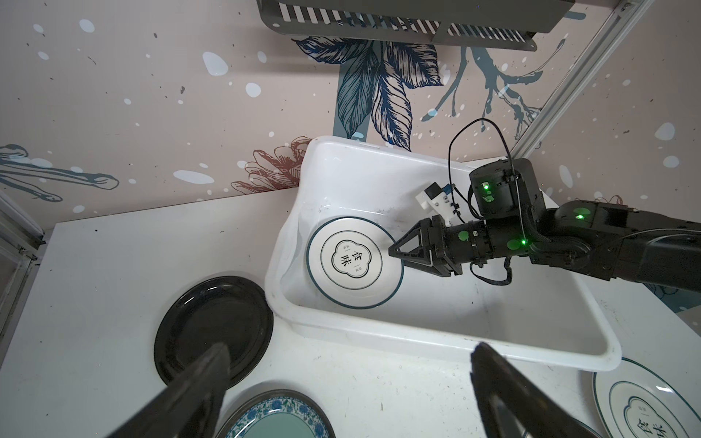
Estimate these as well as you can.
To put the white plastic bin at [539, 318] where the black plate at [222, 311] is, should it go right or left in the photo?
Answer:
left
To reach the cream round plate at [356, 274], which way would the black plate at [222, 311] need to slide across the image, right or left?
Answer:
right
